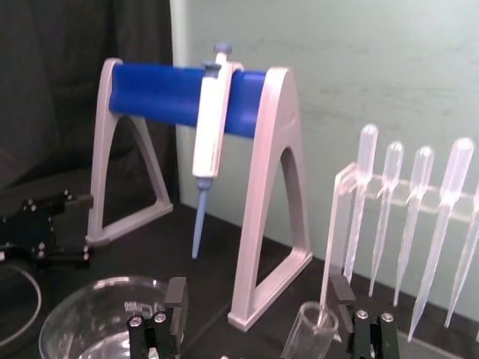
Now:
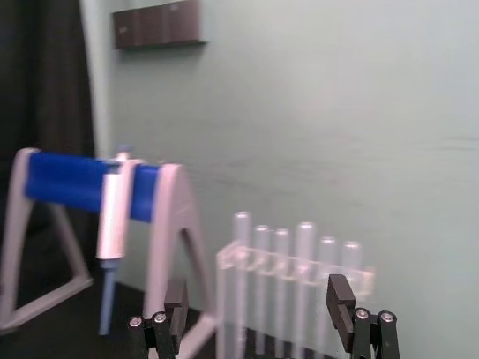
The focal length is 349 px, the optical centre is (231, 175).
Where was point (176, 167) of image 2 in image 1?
[285, 72]
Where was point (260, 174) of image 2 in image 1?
[356, 103]
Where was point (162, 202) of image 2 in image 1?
[267, 113]
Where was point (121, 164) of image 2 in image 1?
[219, 67]
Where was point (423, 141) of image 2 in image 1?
out of view
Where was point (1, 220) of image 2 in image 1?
[85, 143]
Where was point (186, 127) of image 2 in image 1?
[272, 49]
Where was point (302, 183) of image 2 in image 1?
[408, 115]
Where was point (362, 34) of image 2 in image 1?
out of view
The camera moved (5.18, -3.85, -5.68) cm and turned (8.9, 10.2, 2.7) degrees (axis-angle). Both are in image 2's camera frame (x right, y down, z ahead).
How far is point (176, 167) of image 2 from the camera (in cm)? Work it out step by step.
In image 1: (285, 72)
Lens distortion: small
Corrected for the turn = (285, 72) rotated by (-8.9, -10.2, -2.7) degrees = (218, 129)
Shift in x = 218 − 176 = 42 px
Pixels from centre = 218 − 231 = -13 px
Depth = (focal length × move right − pixels from centre × move ahead) ÷ shift = (349 × 5.18 − (-13) × (-5.68)) ÷ 42 = (1807.82 − 73.84) ÷ 42 = 1733.98 ÷ 42 = 41.3 cm
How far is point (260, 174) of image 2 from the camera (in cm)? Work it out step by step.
In image 1: (356, 103)
Lens distortion: small
Corrected for the turn = (356, 103) rotated by (-8.9, -10.2, -2.7) degrees = (286, 156)
Shift in x = 286 − 260 = 26 px
Pixels from centre = 286 − 231 = 55 px
Depth = (focal length × move right − pixels from centre × move ahead) ÷ shift = (349 × 5.18 − 55 × (-5.68)) ÷ 26 = (1807.82 − (-312.4)) ÷ 26 = 2120.22 ÷ 26 = 81.5 cm
